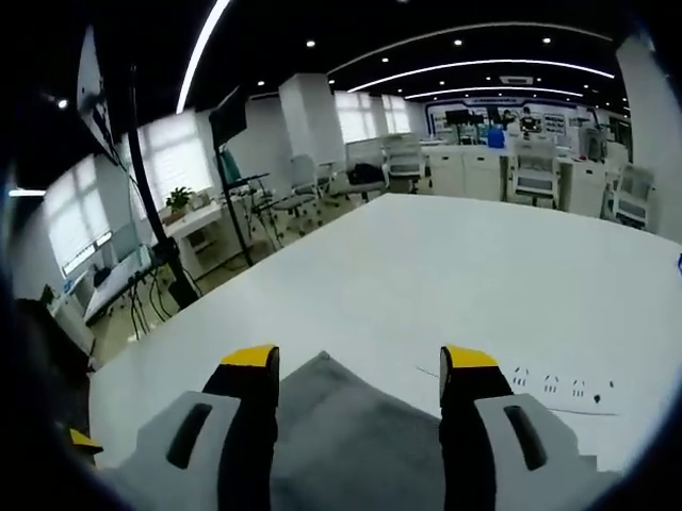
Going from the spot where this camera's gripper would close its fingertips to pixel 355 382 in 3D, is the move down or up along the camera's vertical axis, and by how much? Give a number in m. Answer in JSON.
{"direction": "down", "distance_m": 0.094}

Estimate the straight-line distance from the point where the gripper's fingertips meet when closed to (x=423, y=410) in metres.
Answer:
0.127

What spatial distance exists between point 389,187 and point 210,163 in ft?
11.280

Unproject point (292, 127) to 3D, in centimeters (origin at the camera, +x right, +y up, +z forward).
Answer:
(-117.6, 240.8, 388.5)

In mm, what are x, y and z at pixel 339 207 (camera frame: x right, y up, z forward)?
(-200, 662, 3506)

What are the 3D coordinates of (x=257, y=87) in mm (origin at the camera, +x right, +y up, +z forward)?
(-1958, 3336, 3477)

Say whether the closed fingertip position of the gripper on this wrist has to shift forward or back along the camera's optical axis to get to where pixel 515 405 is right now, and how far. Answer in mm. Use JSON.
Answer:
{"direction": "back", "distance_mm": 80}

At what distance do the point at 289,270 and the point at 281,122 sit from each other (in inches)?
197.50

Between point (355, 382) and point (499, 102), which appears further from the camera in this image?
point (499, 102)

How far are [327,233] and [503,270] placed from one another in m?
0.456

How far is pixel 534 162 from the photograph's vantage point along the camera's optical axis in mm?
1536

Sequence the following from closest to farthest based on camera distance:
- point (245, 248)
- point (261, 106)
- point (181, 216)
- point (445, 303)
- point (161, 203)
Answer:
point (445, 303), point (245, 248), point (181, 216), point (161, 203), point (261, 106)

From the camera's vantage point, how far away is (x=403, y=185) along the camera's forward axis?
254.6 centimetres

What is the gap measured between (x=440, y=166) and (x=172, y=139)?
448.7cm

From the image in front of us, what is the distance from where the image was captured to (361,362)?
0.245 meters

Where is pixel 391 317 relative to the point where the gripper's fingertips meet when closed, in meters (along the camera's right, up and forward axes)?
(0.044, -0.041, 0.175)

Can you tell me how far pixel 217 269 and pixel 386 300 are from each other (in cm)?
271.7

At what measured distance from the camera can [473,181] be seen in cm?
202.5

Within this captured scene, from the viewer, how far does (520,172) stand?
1659 millimetres

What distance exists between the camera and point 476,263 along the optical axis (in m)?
0.367

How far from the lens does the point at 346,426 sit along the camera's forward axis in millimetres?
172

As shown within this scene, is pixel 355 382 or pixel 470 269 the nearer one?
pixel 355 382

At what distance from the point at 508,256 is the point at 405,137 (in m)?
2.385

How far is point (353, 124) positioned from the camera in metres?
5.046

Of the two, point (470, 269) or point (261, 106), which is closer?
point (470, 269)

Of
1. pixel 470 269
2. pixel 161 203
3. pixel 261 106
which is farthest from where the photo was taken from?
pixel 261 106

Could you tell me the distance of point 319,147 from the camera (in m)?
3.906
